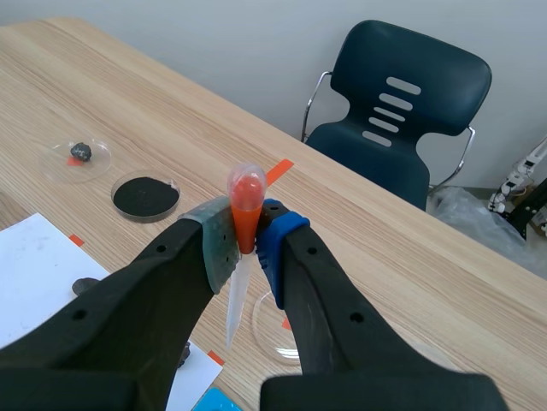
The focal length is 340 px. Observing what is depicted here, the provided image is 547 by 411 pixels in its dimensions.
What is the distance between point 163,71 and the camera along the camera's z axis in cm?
68.0

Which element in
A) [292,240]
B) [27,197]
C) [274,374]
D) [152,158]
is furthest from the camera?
[152,158]

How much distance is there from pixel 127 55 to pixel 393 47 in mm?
713

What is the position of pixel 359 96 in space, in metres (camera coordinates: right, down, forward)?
(0.257, -0.342, 1.061)

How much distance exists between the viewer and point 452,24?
1.03 m

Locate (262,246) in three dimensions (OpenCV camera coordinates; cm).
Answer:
(-0.5, 1.3, 10.5)

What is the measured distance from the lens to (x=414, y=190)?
1.05 meters

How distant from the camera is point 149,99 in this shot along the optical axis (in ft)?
1.99

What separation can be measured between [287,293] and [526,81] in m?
1.49

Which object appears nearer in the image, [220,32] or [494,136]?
[220,32]

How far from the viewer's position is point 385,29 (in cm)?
95.1

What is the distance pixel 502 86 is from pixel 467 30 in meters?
0.30

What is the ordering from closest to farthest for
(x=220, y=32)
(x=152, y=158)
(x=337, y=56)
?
1. (x=152, y=158)
2. (x=220, y=32)
3. (x=337, y=56)

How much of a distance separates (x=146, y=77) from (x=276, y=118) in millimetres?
673

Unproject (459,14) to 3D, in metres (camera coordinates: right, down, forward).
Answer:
(0.551, -0.579, 1.006)

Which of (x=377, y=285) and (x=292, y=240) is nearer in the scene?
(x=292, y=240)

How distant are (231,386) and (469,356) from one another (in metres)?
0.28

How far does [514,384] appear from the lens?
38.4cm

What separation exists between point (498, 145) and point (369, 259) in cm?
132.0

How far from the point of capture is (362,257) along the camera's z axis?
463 millimetres

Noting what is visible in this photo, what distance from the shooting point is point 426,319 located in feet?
1.37

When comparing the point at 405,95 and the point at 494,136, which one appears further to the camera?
the point at 494,136

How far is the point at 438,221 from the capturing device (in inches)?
21.29
